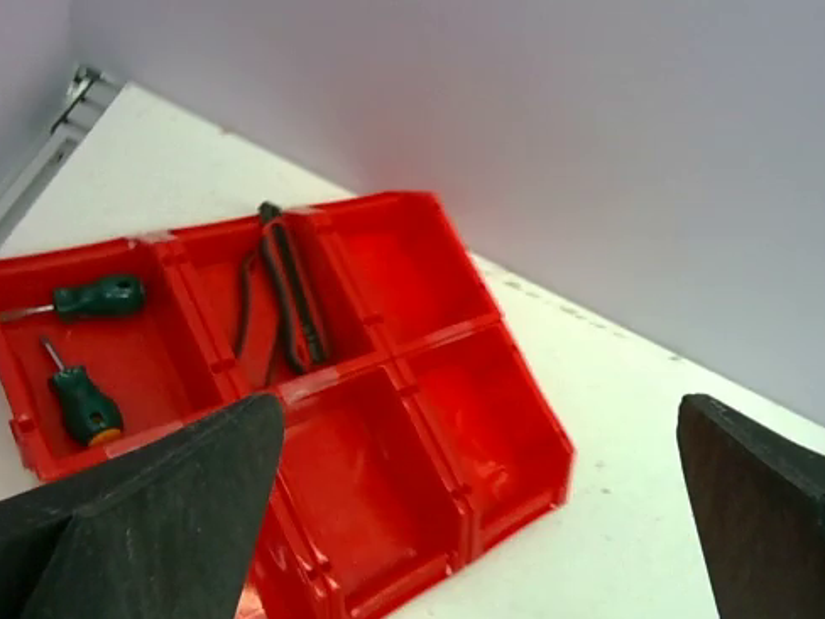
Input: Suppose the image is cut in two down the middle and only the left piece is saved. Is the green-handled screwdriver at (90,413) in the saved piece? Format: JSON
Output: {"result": "yes"}
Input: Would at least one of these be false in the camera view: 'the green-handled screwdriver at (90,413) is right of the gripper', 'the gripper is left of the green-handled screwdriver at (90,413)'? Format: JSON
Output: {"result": "yes"}
